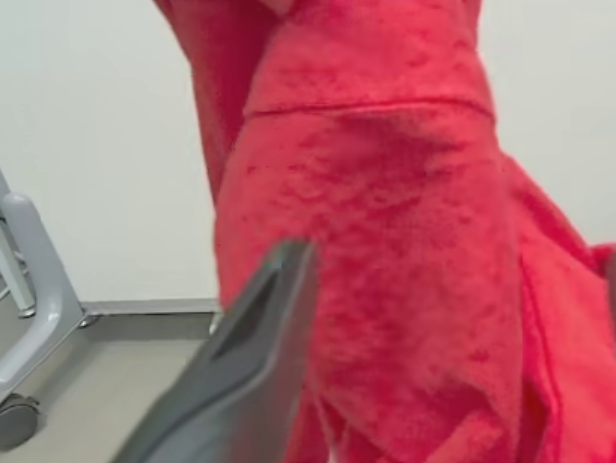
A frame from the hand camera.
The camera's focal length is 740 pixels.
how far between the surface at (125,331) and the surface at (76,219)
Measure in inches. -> My estimate is 8.2 inches.
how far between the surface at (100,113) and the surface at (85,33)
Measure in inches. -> My estimate is 3.6 inches.
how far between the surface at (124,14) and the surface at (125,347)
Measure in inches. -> My estimate is 18.6 inches.
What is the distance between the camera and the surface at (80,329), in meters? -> Close to 1.159 meters.
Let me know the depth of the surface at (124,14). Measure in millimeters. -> 817 millimeters, roughly.
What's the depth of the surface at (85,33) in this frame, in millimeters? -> Maybe 848 millimeters.
